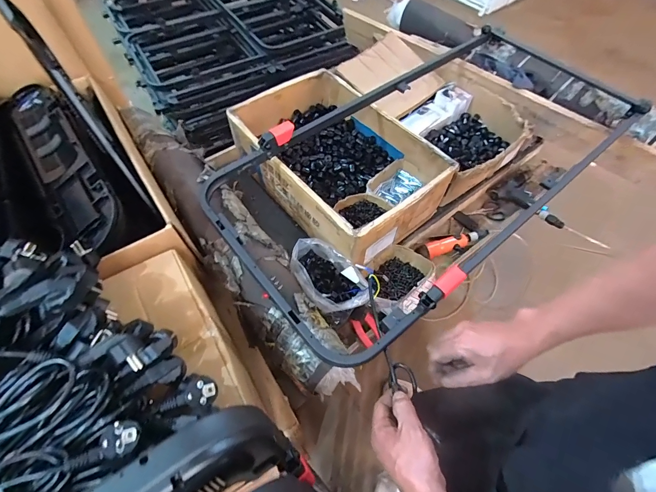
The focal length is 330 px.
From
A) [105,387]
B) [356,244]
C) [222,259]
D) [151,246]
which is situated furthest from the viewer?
[356,244]

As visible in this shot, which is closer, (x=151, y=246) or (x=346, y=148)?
(x=151, y=246)

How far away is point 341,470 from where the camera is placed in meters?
1.17

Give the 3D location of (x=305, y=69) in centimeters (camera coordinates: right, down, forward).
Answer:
(-11.0, -85.1, 160.4)

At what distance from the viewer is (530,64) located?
3.190 feet

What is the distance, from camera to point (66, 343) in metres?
0.40

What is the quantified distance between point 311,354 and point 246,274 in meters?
0.19

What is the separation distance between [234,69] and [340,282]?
47.85 inches

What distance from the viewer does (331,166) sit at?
0.97 meters

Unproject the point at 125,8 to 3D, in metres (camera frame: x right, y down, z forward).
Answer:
(-1.181, -1.388, 1.939)

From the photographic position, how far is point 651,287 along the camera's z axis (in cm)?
40.2

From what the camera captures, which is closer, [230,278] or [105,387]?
[105,387]

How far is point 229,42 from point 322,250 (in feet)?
5.39

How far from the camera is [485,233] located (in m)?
0.91

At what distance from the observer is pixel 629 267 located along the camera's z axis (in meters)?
0.41

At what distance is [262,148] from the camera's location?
72.5cm

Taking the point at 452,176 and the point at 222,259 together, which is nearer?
the point at 222,259

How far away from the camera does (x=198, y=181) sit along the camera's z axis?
0.72 m

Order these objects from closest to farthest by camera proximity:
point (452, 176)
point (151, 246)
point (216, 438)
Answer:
point (216, 438) → point (151, 246) → point (452, 176)

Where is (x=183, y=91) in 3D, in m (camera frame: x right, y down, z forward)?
(-0.616, -0.658, 1.414)

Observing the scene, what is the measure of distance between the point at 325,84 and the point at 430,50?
39.9 cm

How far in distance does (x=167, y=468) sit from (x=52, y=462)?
0.15 metres

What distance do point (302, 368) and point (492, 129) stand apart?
936mm
